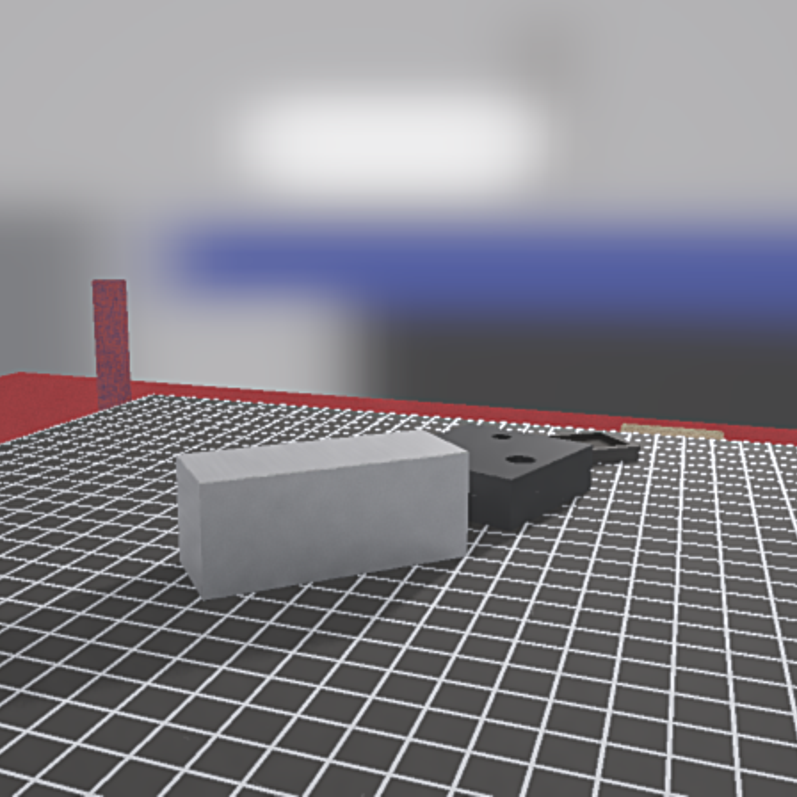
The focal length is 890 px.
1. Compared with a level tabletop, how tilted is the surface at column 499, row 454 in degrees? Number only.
1
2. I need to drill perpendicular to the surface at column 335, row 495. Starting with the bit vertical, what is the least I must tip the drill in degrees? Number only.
90
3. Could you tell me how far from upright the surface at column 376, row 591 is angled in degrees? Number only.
90
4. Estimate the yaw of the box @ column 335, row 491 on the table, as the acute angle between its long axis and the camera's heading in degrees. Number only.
65
